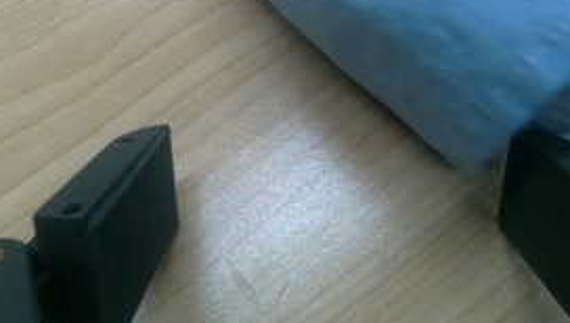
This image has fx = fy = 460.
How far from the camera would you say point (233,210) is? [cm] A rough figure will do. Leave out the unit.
11
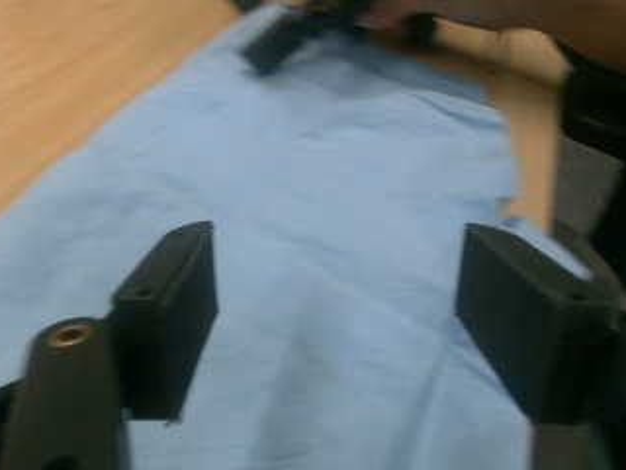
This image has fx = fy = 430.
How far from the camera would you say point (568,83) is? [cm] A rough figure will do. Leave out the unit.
31
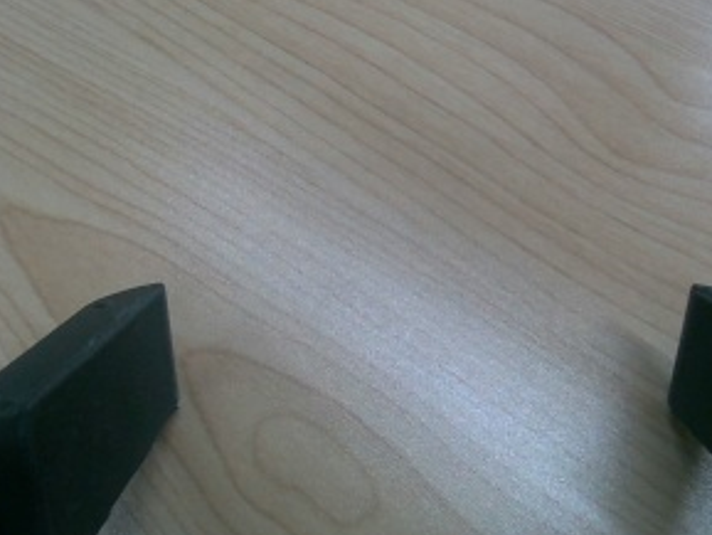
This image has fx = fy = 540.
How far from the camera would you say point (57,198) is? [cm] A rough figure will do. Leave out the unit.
12
